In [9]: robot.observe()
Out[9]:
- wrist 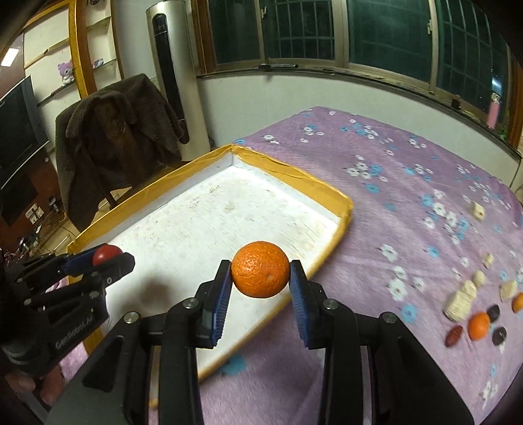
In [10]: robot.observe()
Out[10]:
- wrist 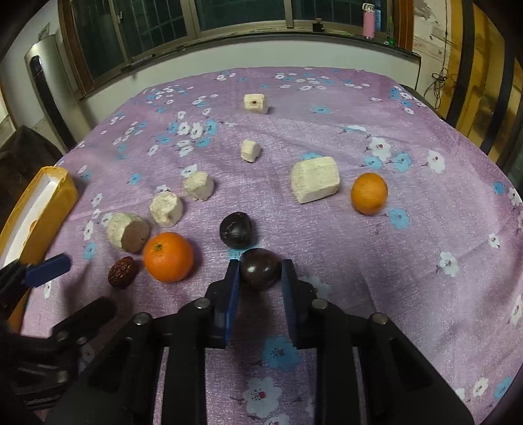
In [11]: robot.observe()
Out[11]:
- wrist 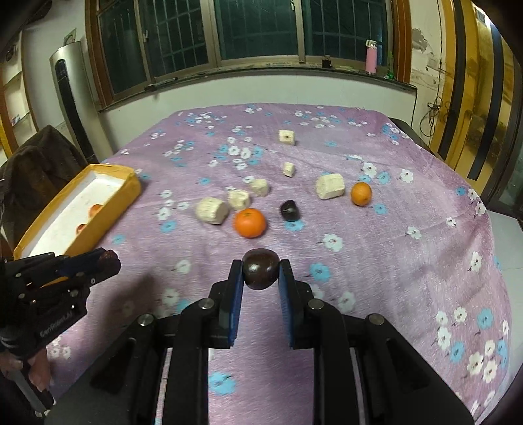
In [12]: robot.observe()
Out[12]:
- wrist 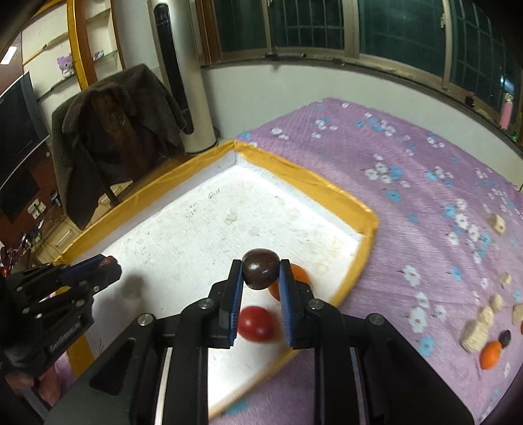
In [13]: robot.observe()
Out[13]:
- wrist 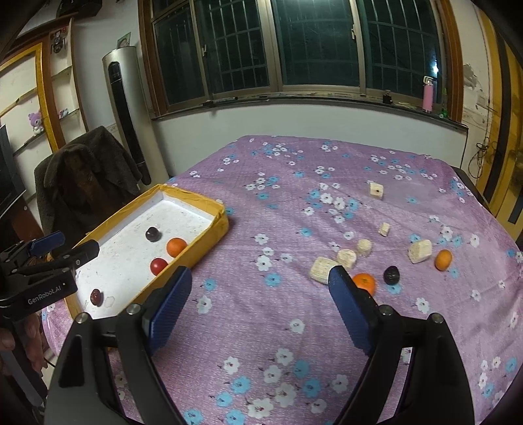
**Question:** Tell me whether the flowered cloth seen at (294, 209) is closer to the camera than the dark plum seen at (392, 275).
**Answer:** no

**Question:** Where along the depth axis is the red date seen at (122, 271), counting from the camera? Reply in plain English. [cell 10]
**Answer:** Looks like 12 centimeters.

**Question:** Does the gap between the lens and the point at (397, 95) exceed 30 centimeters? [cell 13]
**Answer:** yes

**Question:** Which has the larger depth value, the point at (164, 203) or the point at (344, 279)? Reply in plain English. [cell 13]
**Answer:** The point at (164, 203) is further away.

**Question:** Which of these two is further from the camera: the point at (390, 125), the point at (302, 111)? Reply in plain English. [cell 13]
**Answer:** The point at (302, 111) is further away.

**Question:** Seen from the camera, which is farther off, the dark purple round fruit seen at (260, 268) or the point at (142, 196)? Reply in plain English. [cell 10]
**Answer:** The point at (142, 196).

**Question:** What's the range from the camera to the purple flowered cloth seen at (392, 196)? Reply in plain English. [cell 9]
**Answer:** The purple flowered cloth seen at (392, 196) sits about 26 centimeters away.

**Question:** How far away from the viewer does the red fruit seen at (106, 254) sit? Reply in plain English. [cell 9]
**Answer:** Roughly 13 centimeters.

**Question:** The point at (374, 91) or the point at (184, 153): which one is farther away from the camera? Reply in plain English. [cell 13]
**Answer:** The point at (184, 153) is further.

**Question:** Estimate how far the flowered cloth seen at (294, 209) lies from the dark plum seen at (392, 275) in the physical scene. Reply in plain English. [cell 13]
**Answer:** Straight line: 20 centimeters.

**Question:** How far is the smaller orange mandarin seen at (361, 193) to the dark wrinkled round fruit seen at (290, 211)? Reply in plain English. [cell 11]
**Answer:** ~9 centimeters

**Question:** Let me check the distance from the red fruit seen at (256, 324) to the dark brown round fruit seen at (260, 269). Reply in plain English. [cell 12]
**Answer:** That's roughly 5 centimeters.

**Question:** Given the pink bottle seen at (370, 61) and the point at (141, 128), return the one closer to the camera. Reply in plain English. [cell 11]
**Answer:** That's the pink bottle seen at (370, 61).

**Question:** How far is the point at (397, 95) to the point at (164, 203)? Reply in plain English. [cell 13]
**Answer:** approx 133 centimeters

